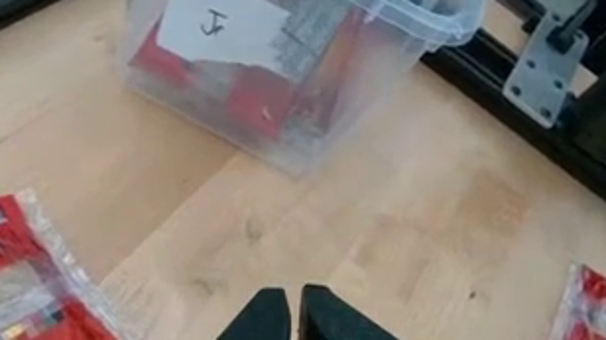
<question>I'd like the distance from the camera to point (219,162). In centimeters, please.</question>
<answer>39.4</answer>
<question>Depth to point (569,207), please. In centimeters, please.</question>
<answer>52.4</answer>
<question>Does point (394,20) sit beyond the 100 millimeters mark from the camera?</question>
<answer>Yes.</answer>
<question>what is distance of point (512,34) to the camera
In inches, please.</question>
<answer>25.2</answer>
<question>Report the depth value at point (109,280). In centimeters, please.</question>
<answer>31.2</answer>
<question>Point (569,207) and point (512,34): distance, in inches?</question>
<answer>7.8</answer>
